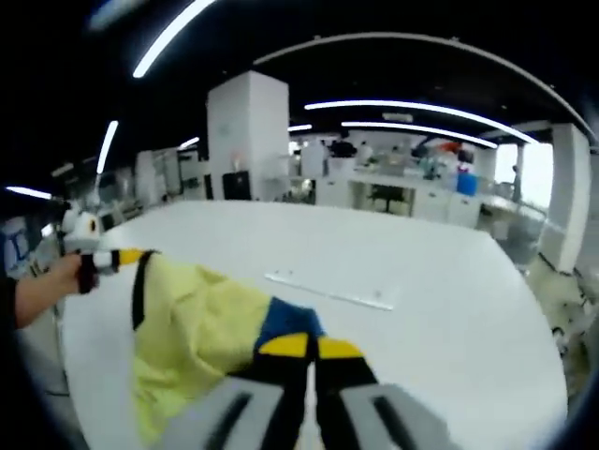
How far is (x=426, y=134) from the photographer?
5077 millimetres

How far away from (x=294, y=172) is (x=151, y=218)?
1918 millimetres

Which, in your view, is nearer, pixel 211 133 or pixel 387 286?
pixel 387 286

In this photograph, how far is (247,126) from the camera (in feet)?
7.60

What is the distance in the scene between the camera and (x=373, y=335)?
28.3cm

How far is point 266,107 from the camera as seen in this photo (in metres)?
2.46

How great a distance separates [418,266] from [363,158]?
15.822 feet

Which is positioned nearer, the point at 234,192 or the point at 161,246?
the point at 161,246

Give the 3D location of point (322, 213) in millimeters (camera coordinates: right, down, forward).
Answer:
(68, -144, 902)

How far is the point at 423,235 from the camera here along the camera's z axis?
2.072 feet

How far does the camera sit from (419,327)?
0.28 m

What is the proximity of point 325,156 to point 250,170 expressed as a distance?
1.06 meters

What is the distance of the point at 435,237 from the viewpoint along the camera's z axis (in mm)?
615

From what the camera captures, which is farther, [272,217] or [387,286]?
[272,217]

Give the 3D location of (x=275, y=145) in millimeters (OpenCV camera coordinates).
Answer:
(-517, -1586, 2849)

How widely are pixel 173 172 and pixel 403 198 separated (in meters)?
6.38

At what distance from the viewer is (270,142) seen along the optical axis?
2.73m

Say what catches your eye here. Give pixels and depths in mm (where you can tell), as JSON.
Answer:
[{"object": "white worktop", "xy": [403, 272], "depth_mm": 439}, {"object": "yellow garment", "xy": [192, 323]}]
